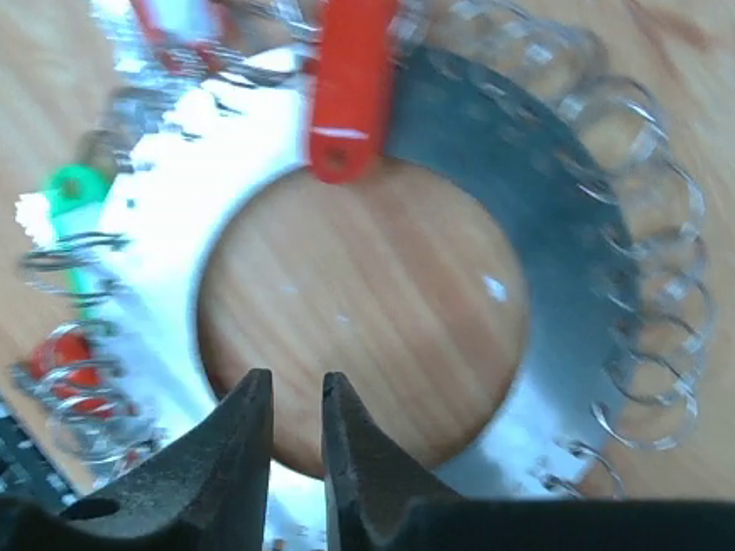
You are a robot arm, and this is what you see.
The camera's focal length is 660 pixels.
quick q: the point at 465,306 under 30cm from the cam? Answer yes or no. Yes
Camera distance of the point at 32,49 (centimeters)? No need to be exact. About 17cm
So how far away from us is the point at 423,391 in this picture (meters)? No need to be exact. About 0.18m
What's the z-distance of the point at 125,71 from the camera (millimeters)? About 170mm
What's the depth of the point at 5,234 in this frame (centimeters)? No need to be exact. About 18cm
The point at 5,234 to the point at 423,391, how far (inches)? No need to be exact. About 5in
